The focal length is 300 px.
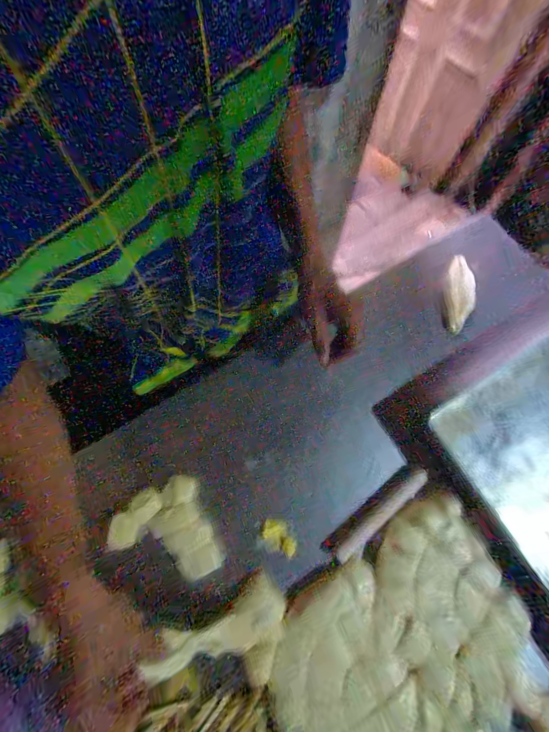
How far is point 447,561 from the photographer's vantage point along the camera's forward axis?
0.398 m

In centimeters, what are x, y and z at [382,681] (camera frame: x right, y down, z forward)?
(13.2, 38.4, 36.6)

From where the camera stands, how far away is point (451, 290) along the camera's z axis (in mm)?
519

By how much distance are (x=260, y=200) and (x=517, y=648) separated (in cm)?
64.9

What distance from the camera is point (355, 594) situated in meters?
0.390

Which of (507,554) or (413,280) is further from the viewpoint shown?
(413,280)

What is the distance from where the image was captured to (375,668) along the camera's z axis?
37.0 cm

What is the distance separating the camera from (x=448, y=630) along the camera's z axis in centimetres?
38.4

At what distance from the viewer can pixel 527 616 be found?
38.1cm

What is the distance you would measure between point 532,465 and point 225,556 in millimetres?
471

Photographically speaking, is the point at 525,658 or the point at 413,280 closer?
the point at 525,658

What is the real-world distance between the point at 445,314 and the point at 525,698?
20.46 inches

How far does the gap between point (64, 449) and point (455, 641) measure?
0.544m

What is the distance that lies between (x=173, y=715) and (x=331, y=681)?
195 millimetres

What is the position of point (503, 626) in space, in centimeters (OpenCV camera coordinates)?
(29.1, 33.1, 38.3)

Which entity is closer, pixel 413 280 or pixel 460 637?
pixel 460 637

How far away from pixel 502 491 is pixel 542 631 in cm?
16.2

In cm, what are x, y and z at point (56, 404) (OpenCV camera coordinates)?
(-25.8, 4.6, 35.6)

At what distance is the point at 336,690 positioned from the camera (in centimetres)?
36.2

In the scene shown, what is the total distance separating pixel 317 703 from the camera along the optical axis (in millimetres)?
359

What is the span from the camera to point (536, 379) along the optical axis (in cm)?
47.2
